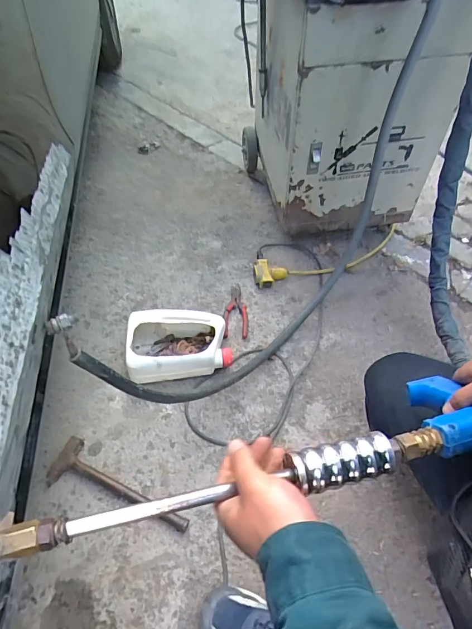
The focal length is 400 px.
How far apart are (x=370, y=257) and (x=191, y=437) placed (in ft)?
2.409

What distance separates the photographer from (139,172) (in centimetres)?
139.9

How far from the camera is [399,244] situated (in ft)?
3.978

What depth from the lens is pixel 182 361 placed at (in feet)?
2.822

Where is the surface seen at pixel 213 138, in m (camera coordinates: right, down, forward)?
(-0.086, -0.690, 1.565)

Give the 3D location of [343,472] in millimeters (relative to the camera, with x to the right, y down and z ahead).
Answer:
(100, 146, 370)

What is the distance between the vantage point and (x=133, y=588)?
2.222 ft

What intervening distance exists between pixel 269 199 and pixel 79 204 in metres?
0.625

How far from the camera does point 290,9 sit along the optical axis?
71.8cm

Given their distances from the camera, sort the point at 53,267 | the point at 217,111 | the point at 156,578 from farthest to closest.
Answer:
1. the point at 217,111
2. the point at 156,578
3. the point at 53,267

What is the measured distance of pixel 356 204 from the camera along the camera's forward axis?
3.500 ft

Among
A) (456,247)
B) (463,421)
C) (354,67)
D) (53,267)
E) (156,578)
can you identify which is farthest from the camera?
(456,247)

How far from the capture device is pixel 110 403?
87.4 cm

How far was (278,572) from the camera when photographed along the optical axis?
0.275 m

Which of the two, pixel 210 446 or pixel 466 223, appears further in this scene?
pixel 466 223

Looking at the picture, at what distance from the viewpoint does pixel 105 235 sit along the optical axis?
1231 mm

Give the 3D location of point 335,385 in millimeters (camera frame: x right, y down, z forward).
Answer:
(229, 163, 923)

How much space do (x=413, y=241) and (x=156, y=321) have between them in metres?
0.818

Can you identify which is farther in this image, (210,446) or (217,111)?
(217,111)

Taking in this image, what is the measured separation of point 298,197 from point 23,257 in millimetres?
713

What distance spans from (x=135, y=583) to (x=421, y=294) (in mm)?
943

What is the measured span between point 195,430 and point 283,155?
2.298ft

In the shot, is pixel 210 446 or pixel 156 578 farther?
pixel 210 446
